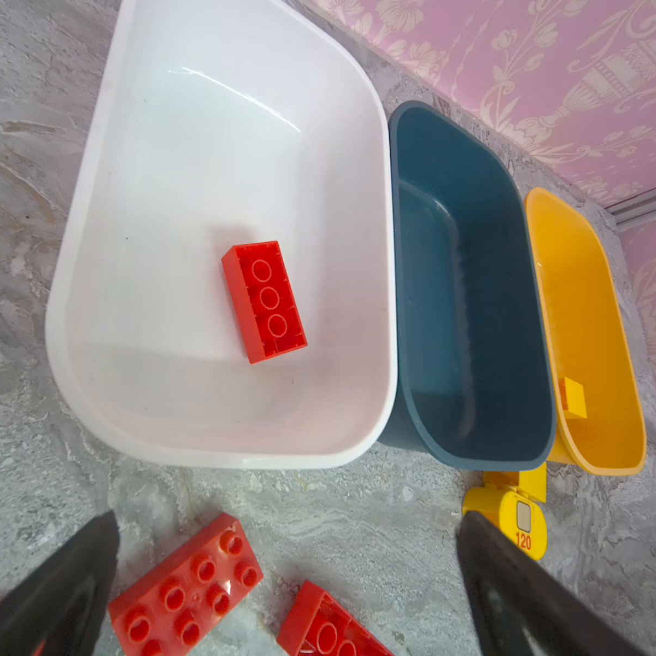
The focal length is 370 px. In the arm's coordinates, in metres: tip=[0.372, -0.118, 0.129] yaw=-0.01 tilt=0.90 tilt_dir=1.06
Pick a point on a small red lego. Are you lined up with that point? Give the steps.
Small red lego: at (180, 599)
Going straight down, the gripper lands at: (166, 488)
Offset right in the picture: about 0.004 m
Offset up in the picture: about -0.041 m
Picture right, in the arm's axes = (cos(yaw), sin(yaw)) = (cos(-0.01), sin(-0.01)) = (1.000, -0.010)
Picture up, in the arm's axes = (-sin(yaw), cos(yaw)) = (0.010, 1.000)
Move = offset right * picture right + offset up * picture up = 0.004 * (1.000, -0.010) + (-0.041) * (0.010, 1.000) = (0.004, -0.041) m
Goal = tip + move = (0.372, -0.118) + (0.004, -0.041) = (0.376, -0.159) m
Distance to move = sqrt(0.004^2 + (-0.041)^2) = 0.041 m
Lined up (within 0.02 m)? 0.041 >= 0.02, so no
